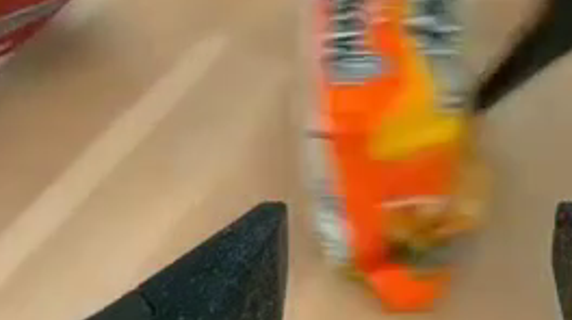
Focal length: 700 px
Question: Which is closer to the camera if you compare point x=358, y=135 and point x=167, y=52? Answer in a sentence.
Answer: Depth-wise, of point x=358, y=135 and point x=167, y=52, the nearer is point x=358, y=135.

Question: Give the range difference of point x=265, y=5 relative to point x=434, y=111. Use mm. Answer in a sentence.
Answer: Point x=265, y=5 is farther from the camera than point x=434, y=111 by 127 mm.

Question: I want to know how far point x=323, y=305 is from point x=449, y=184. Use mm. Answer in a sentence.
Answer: Between point x=323, y=305 and point x=449, y=184, the distance is 61 mm.

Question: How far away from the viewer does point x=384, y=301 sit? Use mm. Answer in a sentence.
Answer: The camera sees point x=384, y=301 at a depth of 230 mm.

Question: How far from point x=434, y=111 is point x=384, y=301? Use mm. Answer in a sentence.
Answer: The direct distance between point x=384, y=301 and point x=434, y=111 works out to 70 mm.

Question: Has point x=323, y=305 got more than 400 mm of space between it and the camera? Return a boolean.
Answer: false

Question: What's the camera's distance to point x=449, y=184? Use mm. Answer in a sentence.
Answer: Point x=449, y=184 is at a depth of 203 mm.

